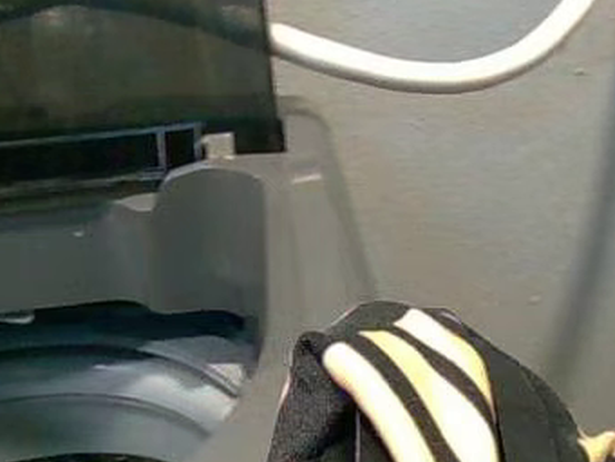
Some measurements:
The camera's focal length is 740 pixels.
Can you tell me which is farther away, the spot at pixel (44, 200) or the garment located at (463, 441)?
the spot at pixel (44, 200)

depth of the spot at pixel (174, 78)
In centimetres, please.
42.4 cm from the camera.

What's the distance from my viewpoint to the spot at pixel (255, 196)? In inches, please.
About 14.6 in from the camera.

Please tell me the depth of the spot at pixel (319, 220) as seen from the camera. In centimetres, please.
Somewhere near 31.1 cm.

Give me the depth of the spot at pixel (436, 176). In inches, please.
I'd say 24.1 in.

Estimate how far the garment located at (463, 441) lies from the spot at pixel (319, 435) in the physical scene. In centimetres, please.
roughly 1.7 cm

